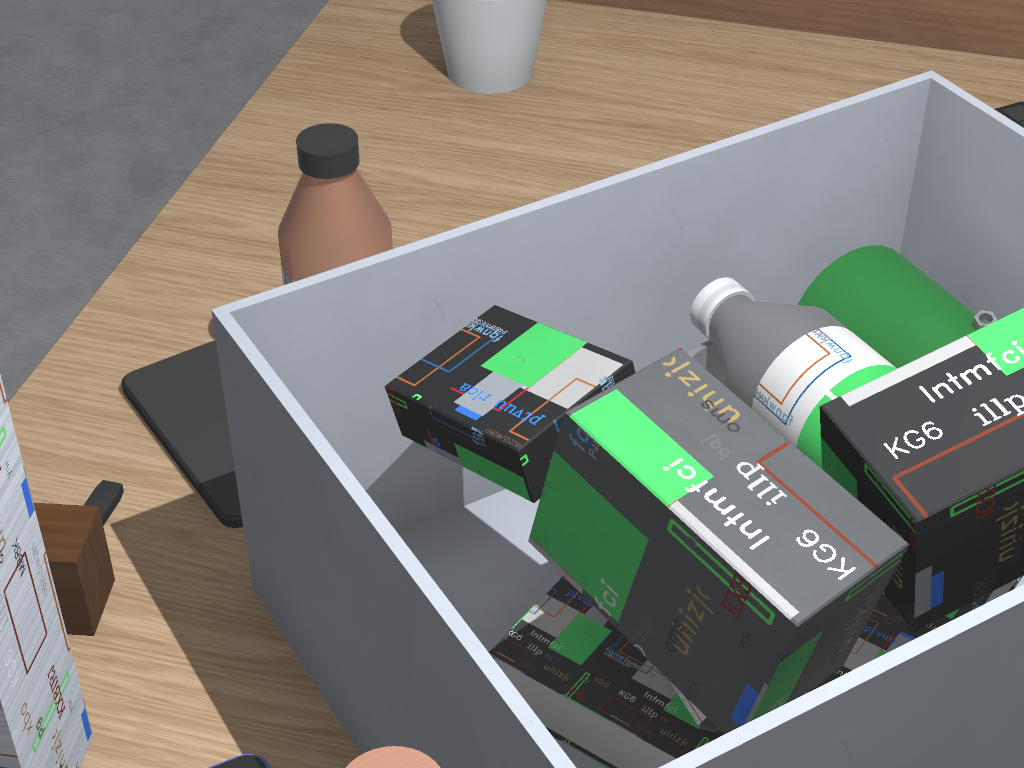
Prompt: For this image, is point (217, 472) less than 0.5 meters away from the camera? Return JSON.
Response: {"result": false}

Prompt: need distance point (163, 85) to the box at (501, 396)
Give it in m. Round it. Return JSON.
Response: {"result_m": 1.9}

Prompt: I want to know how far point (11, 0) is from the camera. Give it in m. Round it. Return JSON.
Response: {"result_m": 2.6}

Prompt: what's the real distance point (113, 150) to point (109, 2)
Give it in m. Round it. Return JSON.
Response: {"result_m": 0.4}

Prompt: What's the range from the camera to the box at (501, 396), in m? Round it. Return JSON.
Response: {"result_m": 0.7}

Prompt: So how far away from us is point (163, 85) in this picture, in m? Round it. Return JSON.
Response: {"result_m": 2.4}

